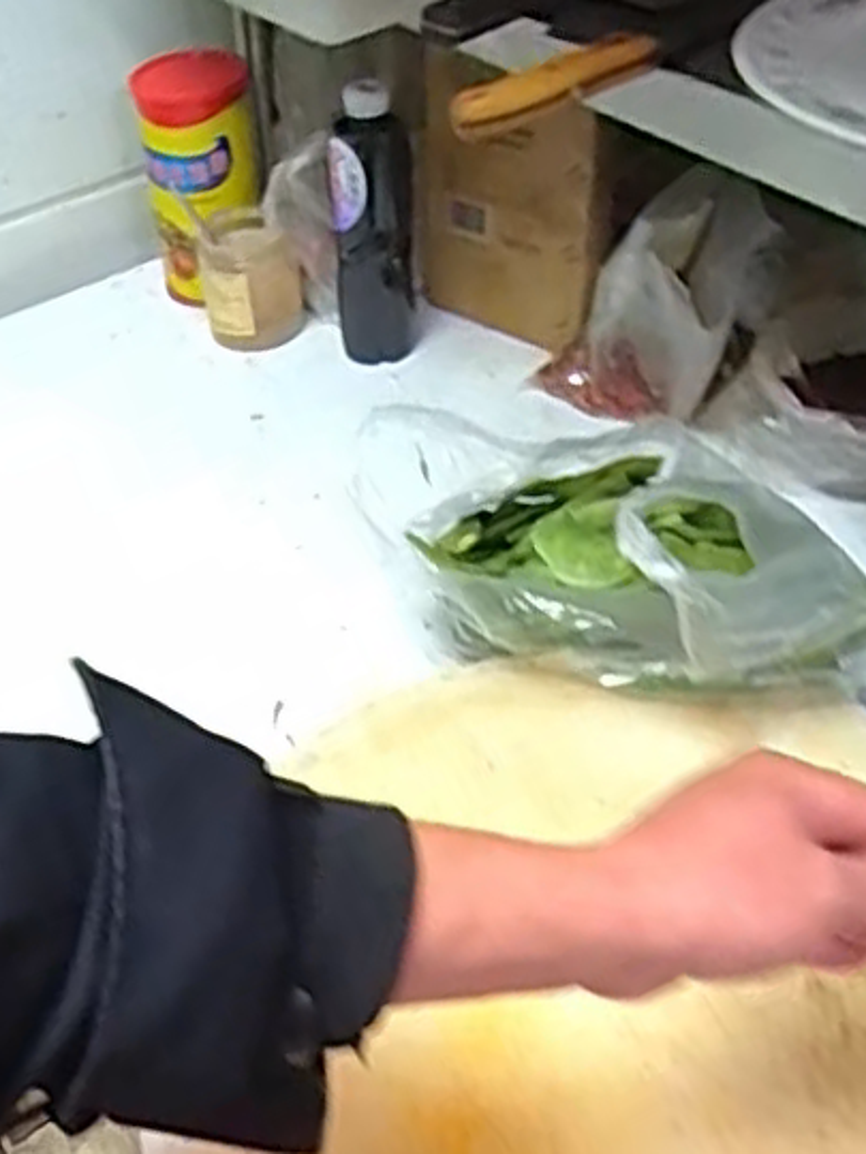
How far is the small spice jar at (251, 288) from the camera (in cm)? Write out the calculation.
Edge pixels: (251, 208), (251, 351)
Physical span ≈ 12.5 cm
Span in pixels = 351 - 208 = 143 px
Focal length ≈ 1230 px
Distance = focal length × physical span / span in pixels = 1230 × 12.5 / 143 = 107.5 cm
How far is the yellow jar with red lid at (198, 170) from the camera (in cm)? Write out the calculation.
Edge pixels: (153, 56), (202, 306)
Physical span ≈ 22.9 cm
Span in pixels = √((202 - 153)² + (306 - 56)²) = 255 px
Distance = focal length × physical span / span in pixels = 1230 × 22.9 / 255 = 110.5 cm
